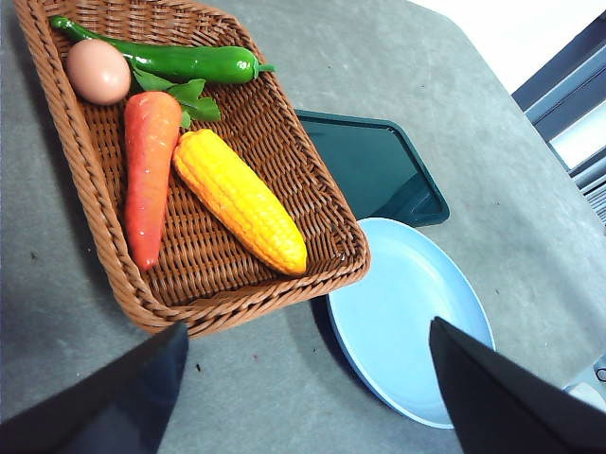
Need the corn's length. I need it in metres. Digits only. 0.137
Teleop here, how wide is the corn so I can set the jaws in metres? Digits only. 0.043
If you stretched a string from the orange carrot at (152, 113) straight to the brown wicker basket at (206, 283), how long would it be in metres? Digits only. 0.130
